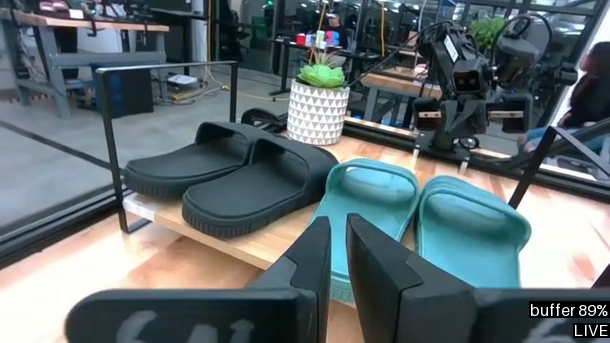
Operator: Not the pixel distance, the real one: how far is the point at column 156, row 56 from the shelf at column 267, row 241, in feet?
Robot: 11.9
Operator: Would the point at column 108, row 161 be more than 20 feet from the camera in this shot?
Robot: no
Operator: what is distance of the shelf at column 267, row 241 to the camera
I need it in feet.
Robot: 1.0
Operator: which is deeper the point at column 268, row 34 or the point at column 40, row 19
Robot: point at column 268, row 34
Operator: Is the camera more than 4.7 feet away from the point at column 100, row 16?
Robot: yes
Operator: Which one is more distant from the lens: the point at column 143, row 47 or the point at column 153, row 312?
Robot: point at column 143, row 47
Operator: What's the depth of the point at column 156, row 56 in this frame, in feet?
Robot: 10.8
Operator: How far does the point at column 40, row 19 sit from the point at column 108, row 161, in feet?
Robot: 4.3
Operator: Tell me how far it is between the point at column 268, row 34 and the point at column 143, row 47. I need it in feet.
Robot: 6.7
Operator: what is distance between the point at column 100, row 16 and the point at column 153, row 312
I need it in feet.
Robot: 11.8
